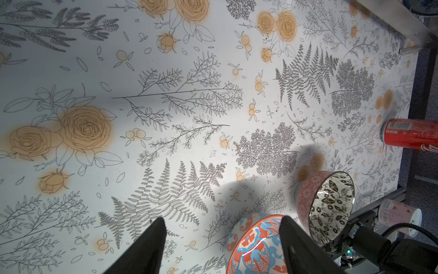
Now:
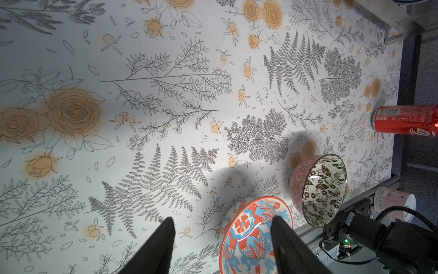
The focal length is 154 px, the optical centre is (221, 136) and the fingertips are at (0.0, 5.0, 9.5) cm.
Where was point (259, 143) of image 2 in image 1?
[267, 157]
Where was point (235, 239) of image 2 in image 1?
[239, 252]
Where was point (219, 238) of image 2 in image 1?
[224, 251]
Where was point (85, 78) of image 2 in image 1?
[97, 95]
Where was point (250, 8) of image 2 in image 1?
[264, 21]
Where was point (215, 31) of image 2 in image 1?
[228, 44]
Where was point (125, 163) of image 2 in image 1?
[134, 178]
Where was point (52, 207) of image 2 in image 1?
[63, 222]
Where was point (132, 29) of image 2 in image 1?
[145, 44]
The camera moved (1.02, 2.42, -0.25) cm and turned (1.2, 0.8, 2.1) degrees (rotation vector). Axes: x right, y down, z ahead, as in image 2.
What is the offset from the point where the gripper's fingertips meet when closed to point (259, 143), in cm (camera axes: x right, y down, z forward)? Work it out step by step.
In image 1: (267, 157)
Lens distortion: small, but non-square pixels can throw off triangulation
Estimated depth ≈ 25.9 cm
Right of the camera = (x - centre x) · depth / focal length = (259 - 221) · 25.9 / 154 = 6.4 cm
Down from the camera = (y - centre y) · depth / focal length = (143 - 136) · 25.9 / 154 = 1.2 cm
Offset = (right, down, depth) - fingertips = (6.4, 1.2, 25.9) - (0.0, 5.0, 9.5) = (6.4, -3.8, 16.4) cm
Between the fingers? no
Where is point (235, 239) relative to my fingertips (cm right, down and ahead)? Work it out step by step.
In image 1: (239, 252)
Lens distortion: small
Without the rotation = (239, 252) rotated by (-1.2, -0.8, -2.1) degrees = (241, 256)
Parallax in y = 256 - 239 = 17 px
Pixels from centre = 256 - 136 = 120 px
Depth = (focal length · move down - pixels from centre · move ahead) / parallax = (154 · 2.42 - 120 · (-0.25)) / 17 = (372.68 - (-30)) / 17 = 402.68 / 17 = 23.7 cm
Right of the camera ≈ 2.2 cm
Down from the camera ≈ 14.9 cm
Offset = (right, down, depth) - fingertips = (2.2, 14.9, 23.7) - (0.0, 5.0, 9.5) = (2.2, 9.9, 14.2) cm
Between the fingers? no
